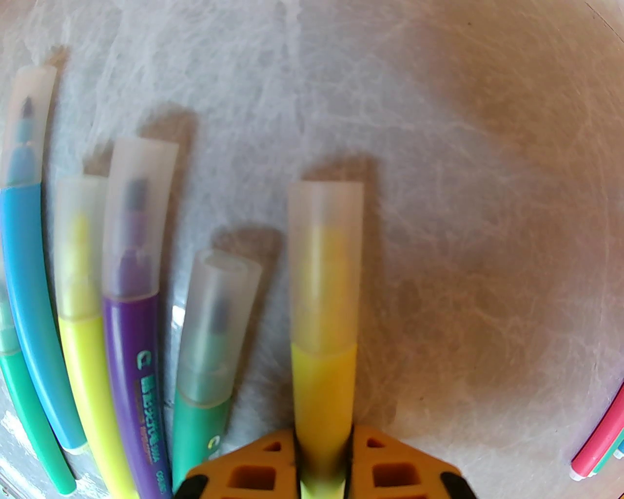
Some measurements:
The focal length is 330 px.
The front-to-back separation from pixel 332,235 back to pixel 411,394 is 2.3 cm.
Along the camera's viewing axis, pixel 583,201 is 7.3 cm out.
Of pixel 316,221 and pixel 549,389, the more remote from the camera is pixel 549,389.
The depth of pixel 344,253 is 6.6 cm.
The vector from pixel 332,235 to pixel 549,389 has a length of 10.3 cm.
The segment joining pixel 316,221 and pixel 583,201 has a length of 8.5 cm.
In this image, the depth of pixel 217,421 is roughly 8.0 cm.
